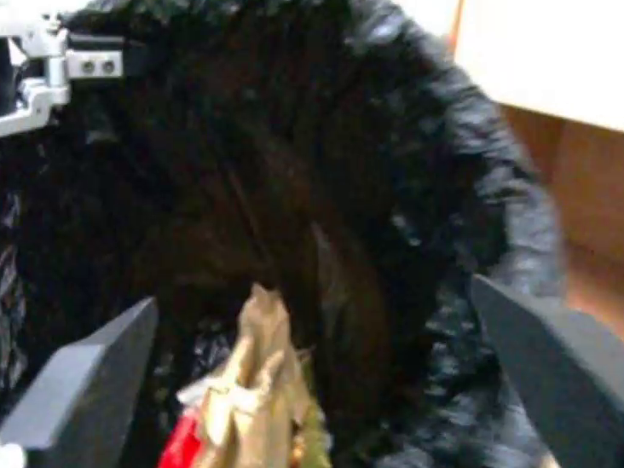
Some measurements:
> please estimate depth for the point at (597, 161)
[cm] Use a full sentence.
The scene depth at the point at (597, 161) is 81.1 cm.
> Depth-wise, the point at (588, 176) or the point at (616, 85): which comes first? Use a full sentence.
Between the point at (588, 176) and the point at (616, 85), the one that comes first in depth is the point at (616, 85).
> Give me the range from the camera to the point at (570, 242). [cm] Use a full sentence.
The scene depth at the point at (570, 242) is 85.7 cm.
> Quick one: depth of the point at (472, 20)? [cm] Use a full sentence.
The camera is separated from the point at (472, 20) by 66.0 cm.
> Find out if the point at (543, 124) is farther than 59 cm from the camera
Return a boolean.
True
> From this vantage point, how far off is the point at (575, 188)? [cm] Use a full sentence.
The point at (575, 188) is at a depth of 84.9 cm.
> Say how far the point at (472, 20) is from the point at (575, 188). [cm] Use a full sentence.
The segment joining the point at (472, 20) and the point at (575, 188) has a length of 37.0 cm.
